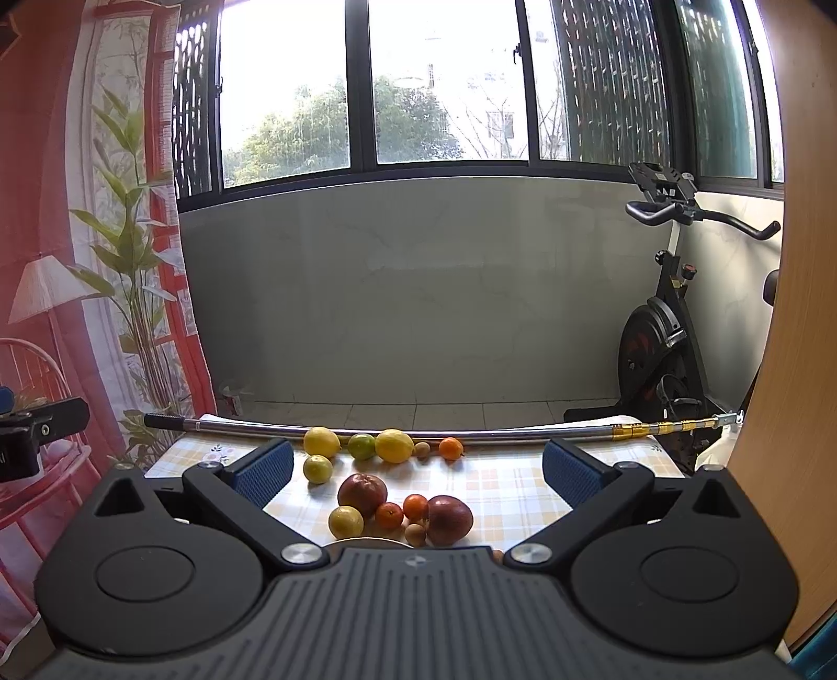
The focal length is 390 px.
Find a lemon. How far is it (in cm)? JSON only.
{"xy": [322, 441], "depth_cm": 63.2}
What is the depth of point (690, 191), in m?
1.027
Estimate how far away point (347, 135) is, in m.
1.555
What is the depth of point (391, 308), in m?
1.644
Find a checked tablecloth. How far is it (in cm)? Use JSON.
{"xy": [513, 486], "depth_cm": 55.6}
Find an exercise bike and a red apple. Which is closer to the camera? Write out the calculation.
Exercise bike: pixel (665, 335), depth ≈ 111.6 cm
Red apple: pixel (362, 494), depth ≈ 49.8 cm
Compare the depths: 49.8 < 111.6
Closer to the camera: red apple
